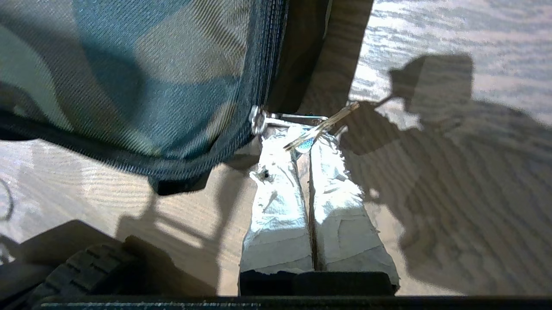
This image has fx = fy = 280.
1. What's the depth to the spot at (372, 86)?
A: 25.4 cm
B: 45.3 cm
A
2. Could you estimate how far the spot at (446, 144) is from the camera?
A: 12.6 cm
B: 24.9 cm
B
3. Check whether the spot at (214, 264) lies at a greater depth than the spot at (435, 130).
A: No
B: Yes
B
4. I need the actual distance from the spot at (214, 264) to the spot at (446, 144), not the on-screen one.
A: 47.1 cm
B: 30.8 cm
B
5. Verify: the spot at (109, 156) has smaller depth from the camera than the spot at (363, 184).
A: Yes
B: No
A
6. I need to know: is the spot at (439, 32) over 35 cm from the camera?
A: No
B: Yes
A
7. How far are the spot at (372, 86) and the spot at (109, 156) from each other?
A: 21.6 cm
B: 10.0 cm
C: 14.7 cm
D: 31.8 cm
A
